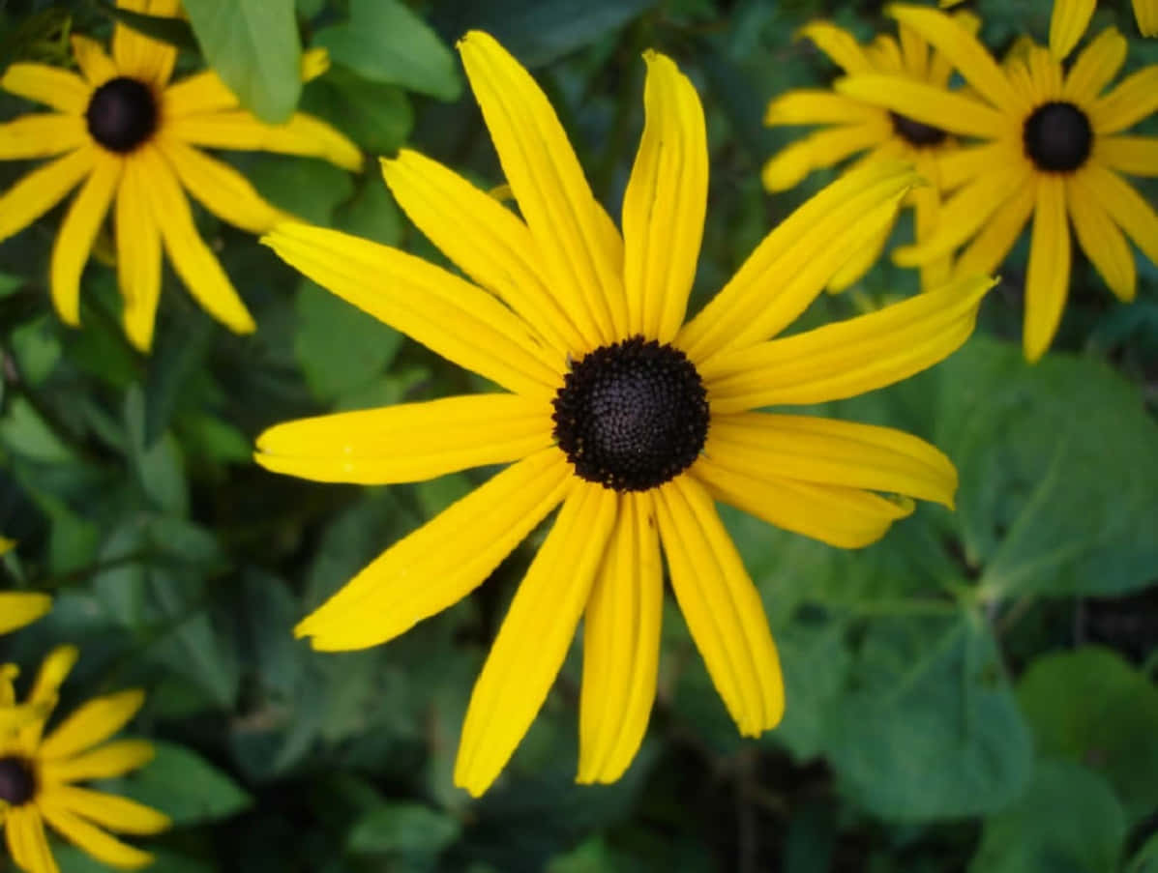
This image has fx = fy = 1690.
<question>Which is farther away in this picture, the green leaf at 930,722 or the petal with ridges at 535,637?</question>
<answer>the green leaf</answer>
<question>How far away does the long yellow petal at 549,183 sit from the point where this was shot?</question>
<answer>~17.9 cm</answer>
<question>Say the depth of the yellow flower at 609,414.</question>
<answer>~18.0 cm</answer>
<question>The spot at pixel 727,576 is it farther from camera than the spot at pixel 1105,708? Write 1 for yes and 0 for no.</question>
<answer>0</answer>
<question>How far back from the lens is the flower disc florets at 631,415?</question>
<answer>~17.9 cm</answer>
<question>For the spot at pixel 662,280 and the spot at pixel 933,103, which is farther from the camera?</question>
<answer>the spot at pixel 933,103</answer>
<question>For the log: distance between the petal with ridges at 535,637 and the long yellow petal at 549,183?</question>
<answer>~4.9 cm</answer>
